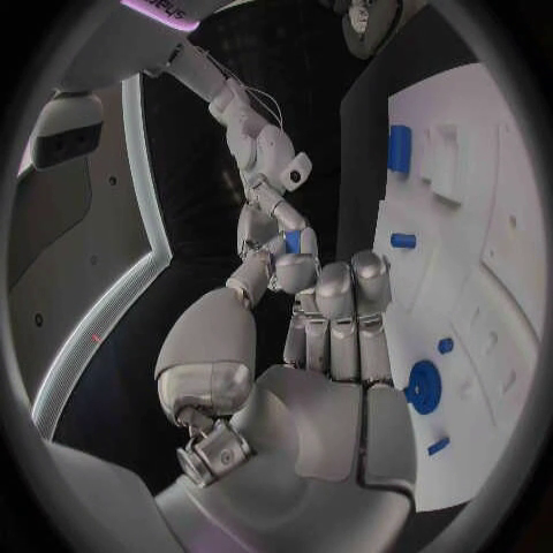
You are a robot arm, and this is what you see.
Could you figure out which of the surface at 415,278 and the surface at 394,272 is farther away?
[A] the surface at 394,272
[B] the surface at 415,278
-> [A] the surface at 394,272
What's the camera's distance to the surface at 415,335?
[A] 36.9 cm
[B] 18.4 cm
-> [B] 18.4 cm
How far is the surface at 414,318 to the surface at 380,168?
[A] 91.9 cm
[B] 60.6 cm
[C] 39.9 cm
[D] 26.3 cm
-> [D] 26.3 cm
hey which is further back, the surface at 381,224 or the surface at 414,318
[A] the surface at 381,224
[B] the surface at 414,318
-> [A] the surface at 381,224
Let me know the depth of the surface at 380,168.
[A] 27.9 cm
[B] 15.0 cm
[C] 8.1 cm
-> [A] 27.9 cm
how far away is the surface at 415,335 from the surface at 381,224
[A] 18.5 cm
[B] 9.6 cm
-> [A] 18.5 cm
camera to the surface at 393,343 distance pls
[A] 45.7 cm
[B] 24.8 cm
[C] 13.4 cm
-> [B] 24.8 cm
